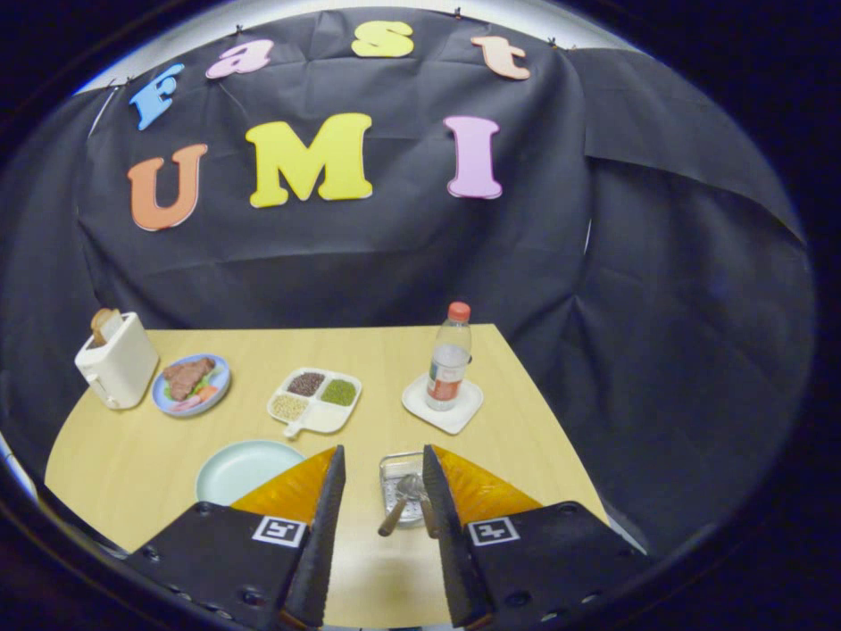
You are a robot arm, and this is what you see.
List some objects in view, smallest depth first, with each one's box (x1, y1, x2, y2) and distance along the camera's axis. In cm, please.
light green plate: [196, 440, 304, 505]; 35.2 cm
clear plastic bottle: [425, 302, 471, 411]; 41.5 cm
white divided tray: [267, 368, 362, 440]; 47.4 cm
cooked steak: [162, 357, 215, 401]; 48.5 cm
blue plate: [151, 353, 230, 417]; 52.4 cm
colorful letter: [246, 113, 372, 208]; 60.5 cm
colorful letter: [444, 116, 502, 199]; 67.6 cm

